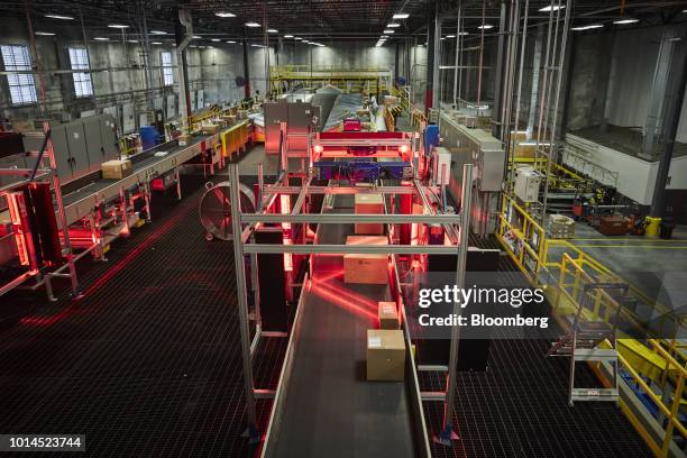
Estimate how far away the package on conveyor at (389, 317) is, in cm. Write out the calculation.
Opposite edges: (388, 301), (388, 329)
True span ≈ 32.4 cm
Span in the image = 329 - 301 = 28 px
Focal length ≈ 470 px
Distance from the camera = focal length * true span / span in the image = 470 * 32.4 / 28 = 543.9 cm
